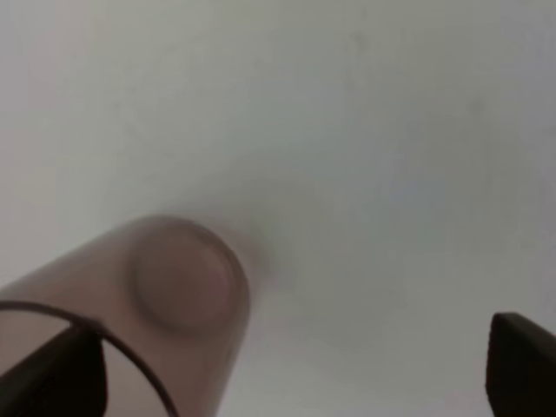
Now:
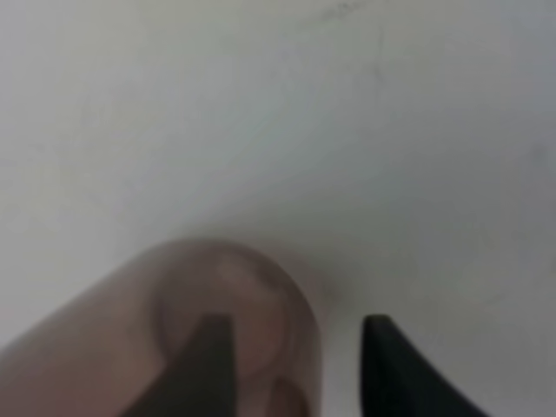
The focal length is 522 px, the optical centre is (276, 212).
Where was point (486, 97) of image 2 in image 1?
[438, 60]
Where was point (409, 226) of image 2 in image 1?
[377, 158]
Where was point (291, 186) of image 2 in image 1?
[287, 124]
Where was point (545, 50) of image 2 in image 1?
[482, 25]
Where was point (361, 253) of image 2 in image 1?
[339, 179]
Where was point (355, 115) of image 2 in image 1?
[339, 69]
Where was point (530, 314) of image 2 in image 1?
[464, 228]
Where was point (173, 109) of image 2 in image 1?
[197, 60]
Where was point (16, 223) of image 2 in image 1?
[67, 147]
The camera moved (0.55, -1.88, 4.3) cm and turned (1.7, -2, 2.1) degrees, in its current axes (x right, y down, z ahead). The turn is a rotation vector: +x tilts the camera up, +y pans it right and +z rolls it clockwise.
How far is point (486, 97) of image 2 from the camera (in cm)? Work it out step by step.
Match in image 1: (438, 60)
Lens distortion: small
With the camera's turn undone = (438, 60) rotated by (-1.7, 2, -2.1) degrees = (451, 69)
Parallax in x = 451 - 486 = -35 px
Pixels from centre = 451 - 276 = 175 px
Depth = (focal length · move right - pixels from centre · move ahead) / parallax = (522 · 0.55 - 175 · 4.3) / (-35) = (287.1 - 752.5) / (-35) = -465.4 / (-35) = 13.3 cm
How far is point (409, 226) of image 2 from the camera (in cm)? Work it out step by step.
Match in image 1: (377, 158)
Lens distortion: small
With the camera's turn undone = (377, 158) rotated by (-1.7, 2, -2.1) degrees = (394, 169)
Parallax in y = 169 - 226 = -57 px
Pixels from centre = 169 - 212 = -43 px
Depth = (focal length · move down - pixels from centre · move ahead) / parallax = (522 · (-1.88) - (-43) · 4.3) / (-57) = (-981.36 - (-184.9)) / (-57) = -796.46 / (-57) = 14.0 cm
